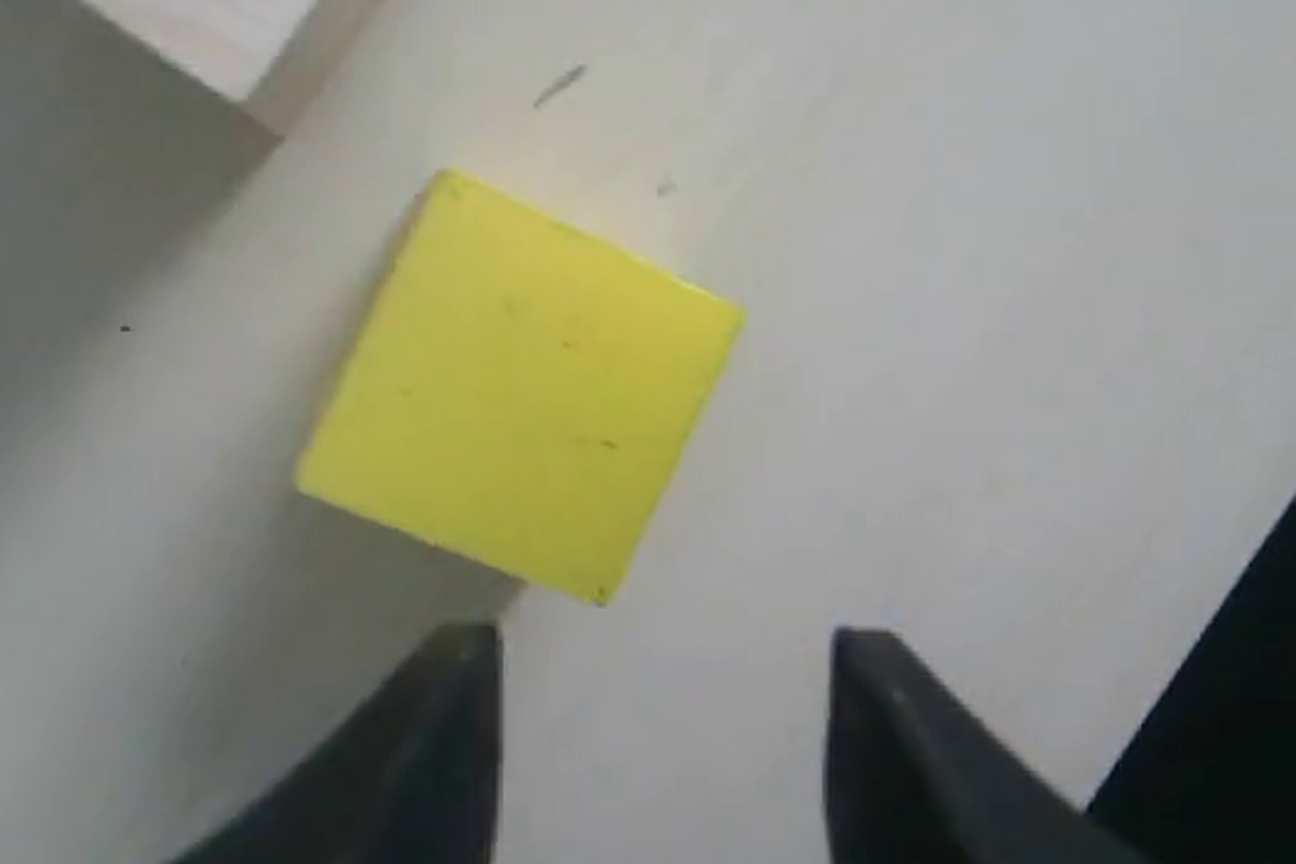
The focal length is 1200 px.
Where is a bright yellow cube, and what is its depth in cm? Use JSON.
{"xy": [531, 374], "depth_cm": 20.9}
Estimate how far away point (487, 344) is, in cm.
20.7
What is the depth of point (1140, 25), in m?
0.29
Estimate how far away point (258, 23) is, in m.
0.17
